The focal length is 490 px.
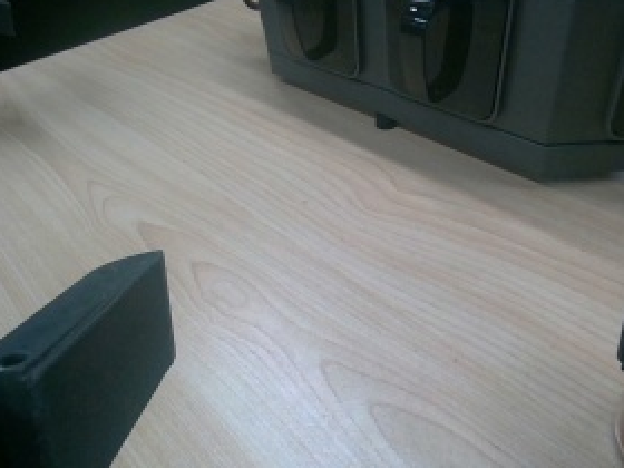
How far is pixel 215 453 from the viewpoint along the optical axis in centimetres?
18.2

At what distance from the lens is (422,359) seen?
197mm

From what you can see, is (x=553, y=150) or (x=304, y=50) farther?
(x=304, y=50)

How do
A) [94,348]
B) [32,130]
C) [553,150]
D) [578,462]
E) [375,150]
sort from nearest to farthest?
[94,348] < [578,462] < [553,150] < [375,150] < [32,130]

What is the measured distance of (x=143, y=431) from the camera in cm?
19.4

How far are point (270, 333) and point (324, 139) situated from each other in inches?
6.76

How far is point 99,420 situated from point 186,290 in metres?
0.18

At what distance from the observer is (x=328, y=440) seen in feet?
0.58

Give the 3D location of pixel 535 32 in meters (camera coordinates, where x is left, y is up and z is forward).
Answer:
(-0.107, 0.097, 0.223)

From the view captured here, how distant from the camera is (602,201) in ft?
0.82

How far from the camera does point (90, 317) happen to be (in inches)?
2.87

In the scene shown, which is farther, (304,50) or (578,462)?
(304,50)

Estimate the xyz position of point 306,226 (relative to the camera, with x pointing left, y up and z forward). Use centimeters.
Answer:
(0.3, 0.4, 27.5)

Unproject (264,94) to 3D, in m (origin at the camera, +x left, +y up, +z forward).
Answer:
(0.040, 0.120, 0.424)

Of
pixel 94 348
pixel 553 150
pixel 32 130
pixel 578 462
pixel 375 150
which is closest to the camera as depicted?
pixel 94 348

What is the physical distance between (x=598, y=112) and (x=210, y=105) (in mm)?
299

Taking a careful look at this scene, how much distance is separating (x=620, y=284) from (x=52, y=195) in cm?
34.9

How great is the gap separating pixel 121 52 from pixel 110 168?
251mm

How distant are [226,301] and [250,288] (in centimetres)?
1.4

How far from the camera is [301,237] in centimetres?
26.9

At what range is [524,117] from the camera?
0.827 ft

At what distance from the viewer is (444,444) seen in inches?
6.61
